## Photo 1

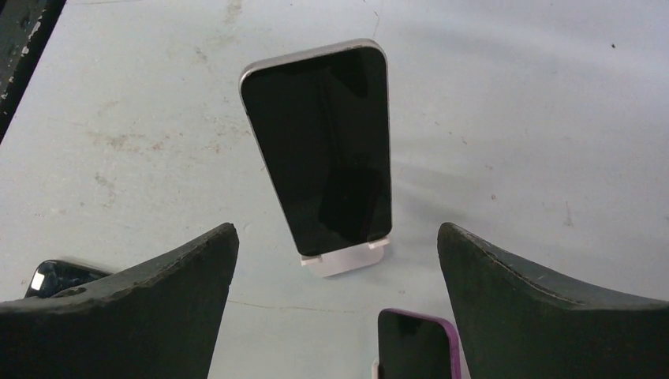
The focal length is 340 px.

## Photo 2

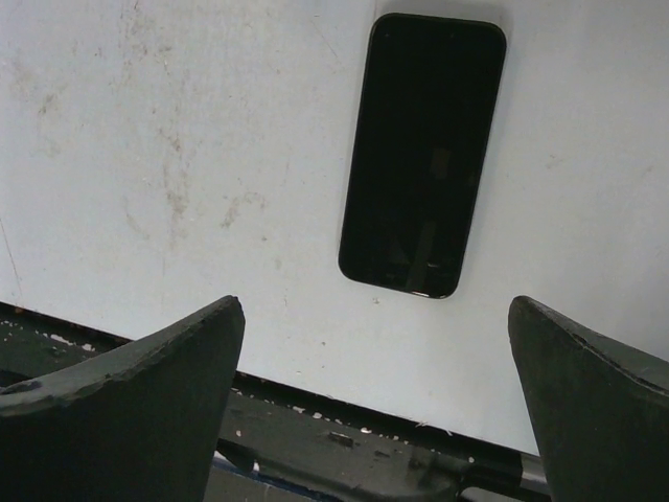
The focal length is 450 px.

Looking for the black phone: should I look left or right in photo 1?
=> left
